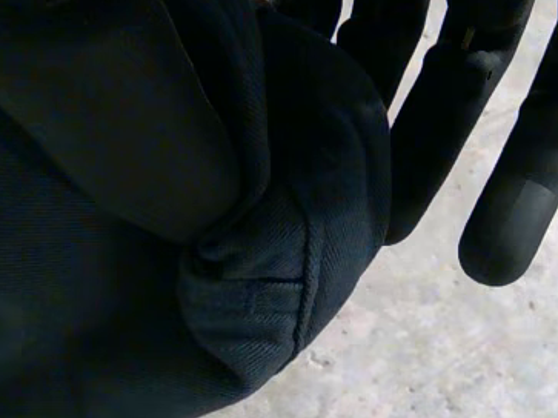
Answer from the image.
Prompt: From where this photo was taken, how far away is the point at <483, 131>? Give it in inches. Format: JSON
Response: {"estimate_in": 31.8}

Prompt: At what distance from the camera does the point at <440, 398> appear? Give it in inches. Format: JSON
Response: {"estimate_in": 27.3}

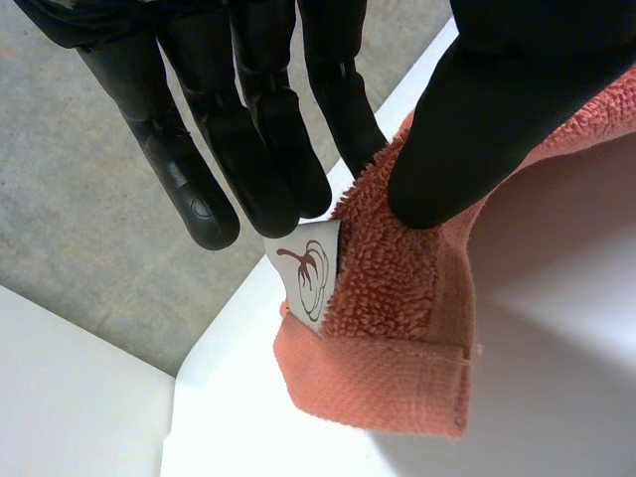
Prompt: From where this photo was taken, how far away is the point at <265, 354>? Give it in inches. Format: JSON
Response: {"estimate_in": 15.9}

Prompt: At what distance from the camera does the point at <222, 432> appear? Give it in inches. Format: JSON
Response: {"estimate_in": 14.7}

